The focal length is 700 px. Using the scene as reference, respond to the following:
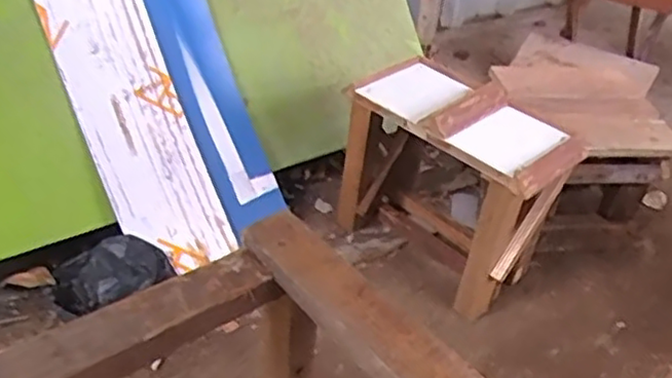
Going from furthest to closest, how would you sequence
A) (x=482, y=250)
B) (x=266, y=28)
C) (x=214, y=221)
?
(x=266, y=28)
(x=214, y=221)
(x=482, y=250)

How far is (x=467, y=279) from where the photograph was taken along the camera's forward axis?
1129 millimetres

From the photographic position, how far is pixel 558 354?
1.13 meters

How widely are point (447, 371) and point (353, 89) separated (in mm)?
709

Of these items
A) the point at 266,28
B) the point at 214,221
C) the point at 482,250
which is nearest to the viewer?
the point at 482,250

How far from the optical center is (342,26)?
1.49m

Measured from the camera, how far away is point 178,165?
4.027 ft

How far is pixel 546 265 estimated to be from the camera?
127.4 cm

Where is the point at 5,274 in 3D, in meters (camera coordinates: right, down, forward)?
(-0.529, 0.137, 1.125)

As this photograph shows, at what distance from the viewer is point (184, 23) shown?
132.8cm

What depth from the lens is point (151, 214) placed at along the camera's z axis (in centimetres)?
118.0

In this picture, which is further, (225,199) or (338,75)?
(338,75)

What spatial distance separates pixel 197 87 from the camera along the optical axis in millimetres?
1297

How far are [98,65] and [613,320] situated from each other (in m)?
0.99

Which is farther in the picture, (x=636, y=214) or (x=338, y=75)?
(x=338, y=75)

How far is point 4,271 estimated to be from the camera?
1124mm

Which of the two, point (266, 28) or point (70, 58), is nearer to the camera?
point (70, 58)

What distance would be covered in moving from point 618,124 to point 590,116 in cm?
5.2

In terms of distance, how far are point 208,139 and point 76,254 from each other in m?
0.30

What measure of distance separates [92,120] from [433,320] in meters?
0.66

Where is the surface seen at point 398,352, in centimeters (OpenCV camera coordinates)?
(4.9, 12.9, 54.8)

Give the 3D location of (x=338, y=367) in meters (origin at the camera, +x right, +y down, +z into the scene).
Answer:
(0.004, 0.274, 1.072)

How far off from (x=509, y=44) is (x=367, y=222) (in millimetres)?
1168
